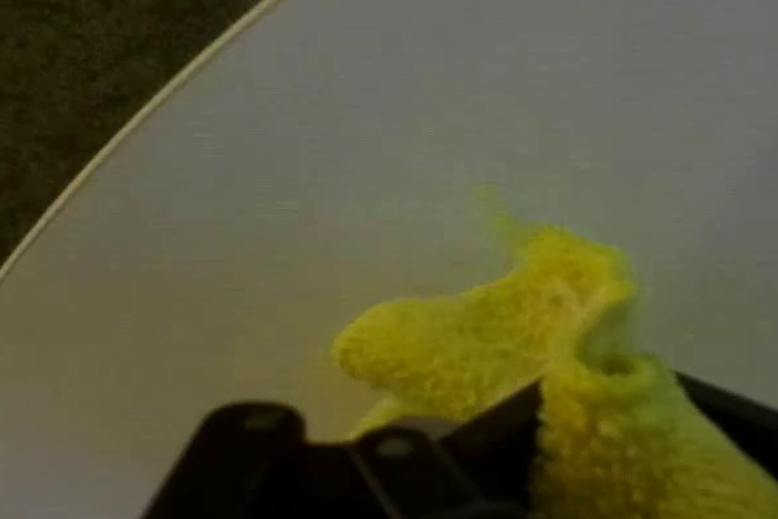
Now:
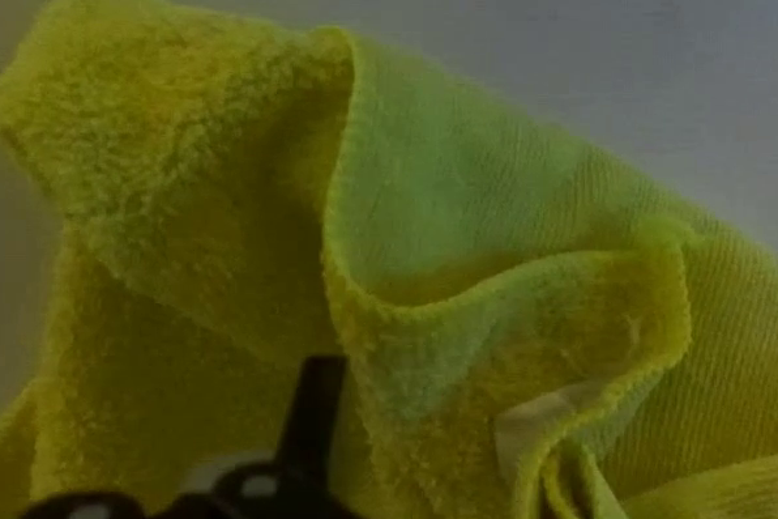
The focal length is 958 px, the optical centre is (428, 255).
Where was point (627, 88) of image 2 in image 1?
out of view
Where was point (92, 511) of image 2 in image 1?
on the gripper
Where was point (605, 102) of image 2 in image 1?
out of view
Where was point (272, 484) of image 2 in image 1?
on the gripper
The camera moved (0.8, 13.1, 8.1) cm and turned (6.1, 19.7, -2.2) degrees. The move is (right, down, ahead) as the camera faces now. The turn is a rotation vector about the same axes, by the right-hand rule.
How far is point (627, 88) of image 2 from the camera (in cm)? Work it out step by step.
Same point in image 1: out of view, so can't triangulate
Depth ~ 22.5 cm
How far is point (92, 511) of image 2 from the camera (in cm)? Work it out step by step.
Same point in image 1: it moves with the camera, so can't triangulate
Depth ~ 10.7 cm
